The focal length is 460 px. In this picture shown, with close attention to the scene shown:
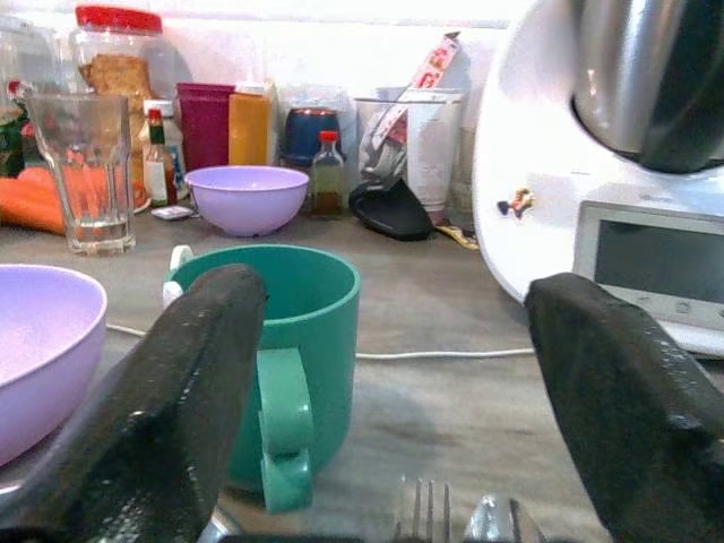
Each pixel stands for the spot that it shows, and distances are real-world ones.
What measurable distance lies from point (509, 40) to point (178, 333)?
46.0 cm

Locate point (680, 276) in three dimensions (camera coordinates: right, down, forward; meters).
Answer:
(0.223, 0.007, 0.324)

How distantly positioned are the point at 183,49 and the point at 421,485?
0.719 m

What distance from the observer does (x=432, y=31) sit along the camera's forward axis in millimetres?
611

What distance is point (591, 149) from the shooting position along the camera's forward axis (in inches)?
15.01

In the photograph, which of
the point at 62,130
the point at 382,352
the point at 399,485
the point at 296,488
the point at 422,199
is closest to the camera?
the point at 296,488

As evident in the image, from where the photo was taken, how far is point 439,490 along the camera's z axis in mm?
211

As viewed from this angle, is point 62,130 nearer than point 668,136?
No

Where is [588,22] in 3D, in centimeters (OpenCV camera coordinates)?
(19.5, -21.1, 39.9)

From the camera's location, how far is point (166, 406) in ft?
0.188

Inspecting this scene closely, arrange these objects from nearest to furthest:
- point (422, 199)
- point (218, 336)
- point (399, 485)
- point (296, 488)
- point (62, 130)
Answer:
point (218, 336) → point (296, 488) → point (399, 485) → point (62, 130) → point (422, 199)

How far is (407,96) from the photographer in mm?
572

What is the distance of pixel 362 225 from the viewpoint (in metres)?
0.605

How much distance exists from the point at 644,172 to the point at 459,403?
0.791 feet

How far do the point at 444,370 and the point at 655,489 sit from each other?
0.246m

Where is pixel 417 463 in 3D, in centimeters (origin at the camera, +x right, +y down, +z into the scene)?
(2.7, 9.7, 22.7)

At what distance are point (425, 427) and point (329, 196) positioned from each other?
425mm

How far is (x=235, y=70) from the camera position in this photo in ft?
2.273

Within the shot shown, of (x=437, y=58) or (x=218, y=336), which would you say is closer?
(x=218, y=336)

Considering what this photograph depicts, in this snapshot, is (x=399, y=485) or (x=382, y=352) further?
(x=382, y=352)

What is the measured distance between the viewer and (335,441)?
20.6 centimetres

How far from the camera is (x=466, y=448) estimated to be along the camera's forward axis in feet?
0.782

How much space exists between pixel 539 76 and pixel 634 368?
41.9cm
